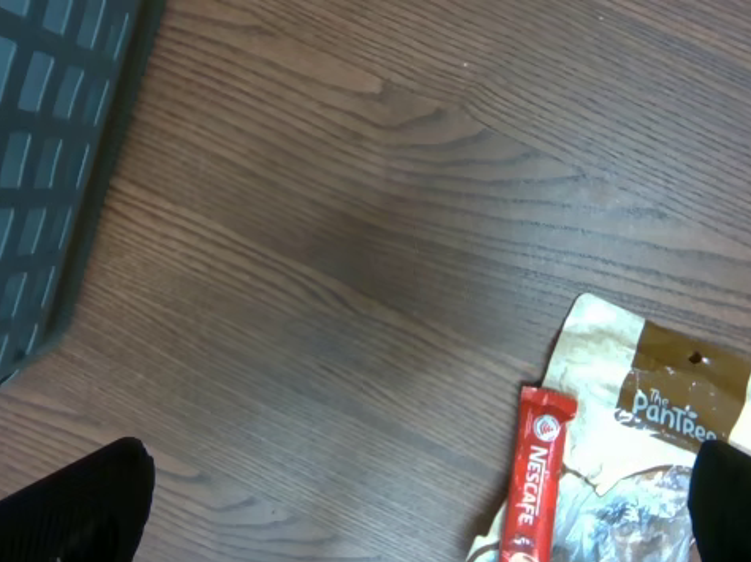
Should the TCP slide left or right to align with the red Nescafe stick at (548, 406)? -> From what I can see, right.
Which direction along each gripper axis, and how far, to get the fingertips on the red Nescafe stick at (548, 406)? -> It's 8.0 cm right, 12.8 cm down and 17.4 cm forward in the gripper's frame.
